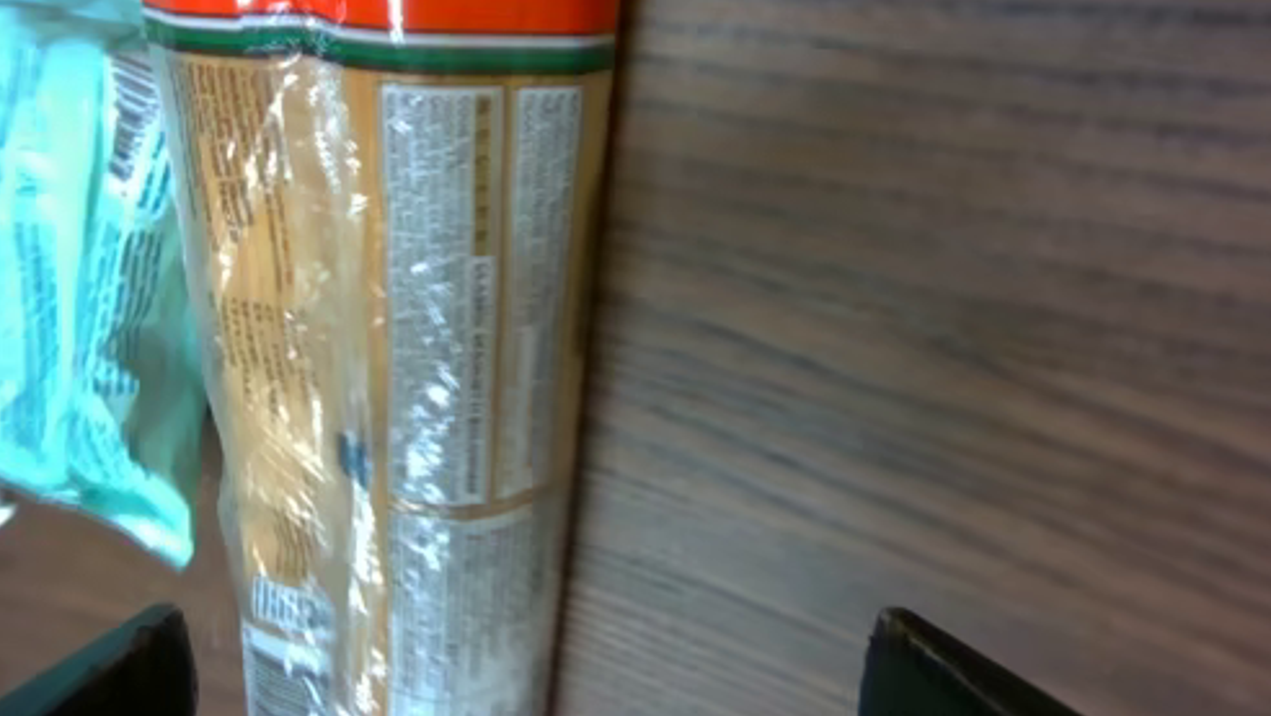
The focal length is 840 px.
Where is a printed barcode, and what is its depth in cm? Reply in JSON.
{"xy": [133, 76], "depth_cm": 15.6}
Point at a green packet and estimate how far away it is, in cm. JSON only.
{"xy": [71, 409], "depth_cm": 18.6}
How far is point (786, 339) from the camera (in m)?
0.164
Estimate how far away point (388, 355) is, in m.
0.143
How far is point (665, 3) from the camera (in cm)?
14.6
